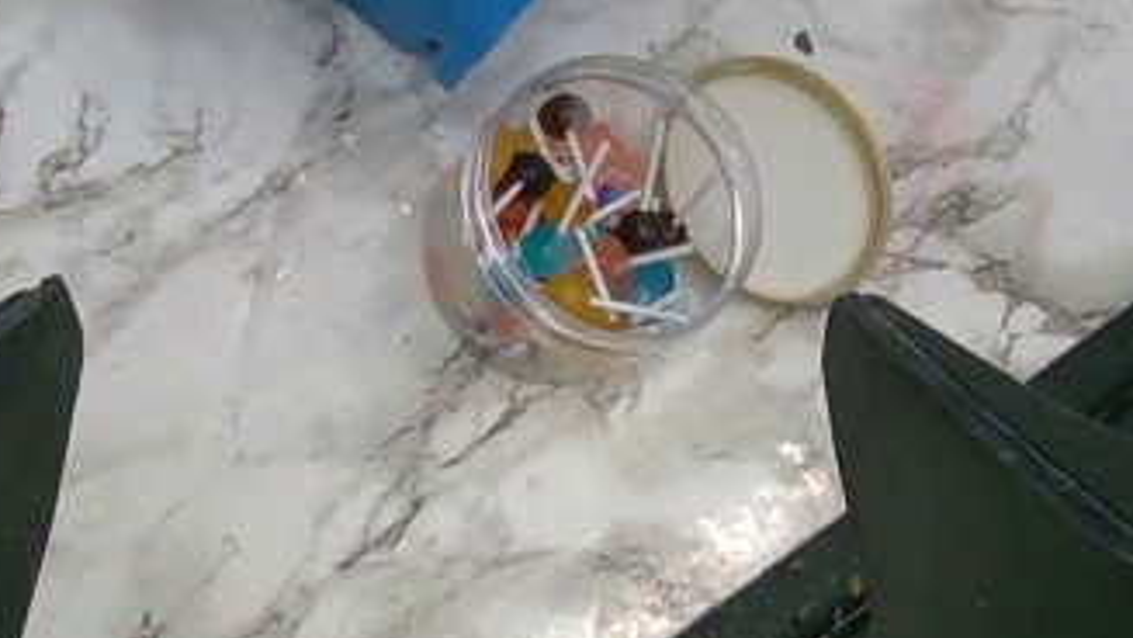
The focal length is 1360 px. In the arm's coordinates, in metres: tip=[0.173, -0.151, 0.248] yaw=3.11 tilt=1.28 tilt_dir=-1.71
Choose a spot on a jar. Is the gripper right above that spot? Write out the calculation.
Jar: at (563, 282)
Where the gripper would land: (189, 548)
Error right in the image ≈ 0.092 m
Error up in the image ≈ 0.071 m
Image right, in the arm's axes = (cos(yaw), sin(yaw)) = (cos(3.11), sin(3.11)) = (-1.000, 0.032)
Image up, in the arm's axes = (-sin(yaw), cos(yaw)) = (-0.032, -1.000)
Move = error right * image right + error up * image up = 0.092 * (-1.000, 0.032) + 0.071 * (-0.032, -1.000) = (-0.094, -0.068) m
New position = tip + move = (0.173, -0.151) + (-0.094, -0.068) = (0.079, -0.219) m
Length of the move = sqrt((-0.094)^2 + (-0.068)^2) = 0.116 m
Lined up (within 0.02 m)? 0.116 >= 0.02, so no
